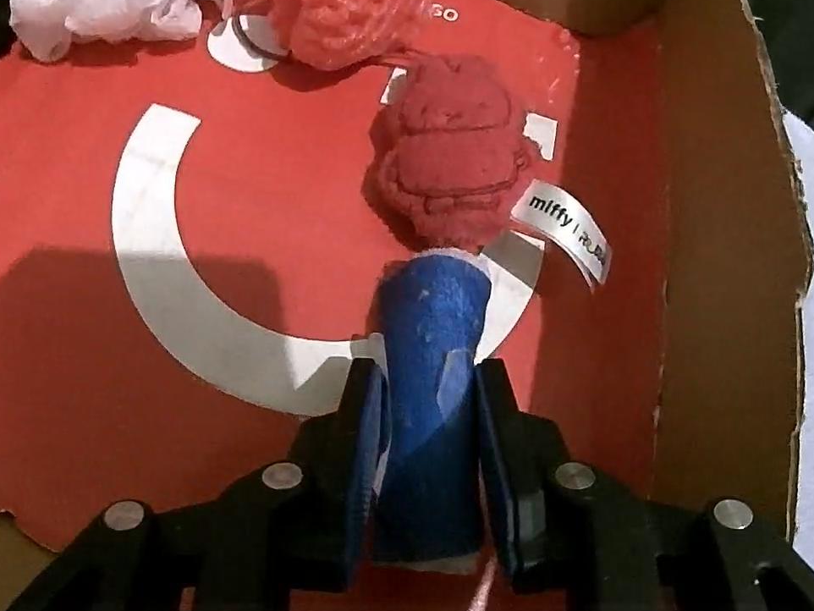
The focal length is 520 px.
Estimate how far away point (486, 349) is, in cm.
14.4
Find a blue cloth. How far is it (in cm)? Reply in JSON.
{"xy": [434, 304], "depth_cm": 12.6}
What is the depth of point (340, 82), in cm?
17.9
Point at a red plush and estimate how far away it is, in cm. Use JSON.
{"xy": [453, 170], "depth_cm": 13.6}
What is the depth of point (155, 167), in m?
0.145
